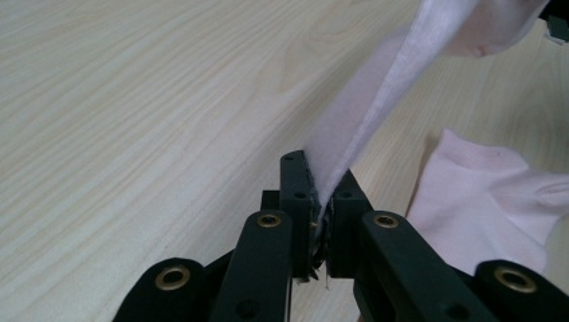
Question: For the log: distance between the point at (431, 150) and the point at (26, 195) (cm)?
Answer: ~25.7 cm

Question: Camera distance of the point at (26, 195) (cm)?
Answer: Its depth is about 16.1 cm.

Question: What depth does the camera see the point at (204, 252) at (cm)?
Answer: Its depth is about 15.5 cm.

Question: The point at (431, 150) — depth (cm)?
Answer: Its depth is about 21.2 cm.

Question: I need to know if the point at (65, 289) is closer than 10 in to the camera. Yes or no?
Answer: Yes

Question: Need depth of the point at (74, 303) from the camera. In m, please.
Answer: About 0.136 m from the camera.

